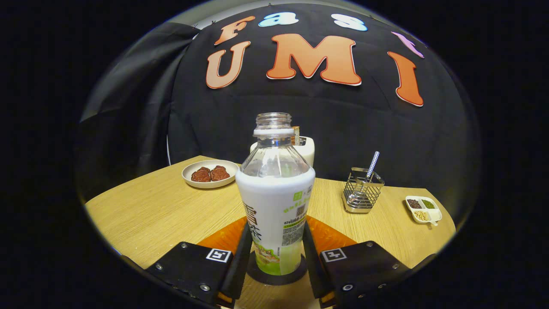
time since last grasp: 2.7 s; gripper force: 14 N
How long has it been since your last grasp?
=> It has been 2.7 seconds since my last grasp.
What's the depth of the bottle seen at <275, 201> in this frame? (in m)
=> Approx. 0.081 meters
At what distance from the camera does the plate seen at <209, 174> appear? (in m)
=> Approx. 0.363 meters
How far away does the surface at <315, 110> sit from the point where this was shot? (in m)
=> Approx. 0.422 meters
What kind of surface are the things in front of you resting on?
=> A light wooden table
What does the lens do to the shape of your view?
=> Fisheye distortion with dark corners
Estimate the distance between the camera and the surface at <247, 73>. (in m)
=> Approx. 0.465 meters
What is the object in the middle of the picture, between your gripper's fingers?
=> An uncapped plastic bottle
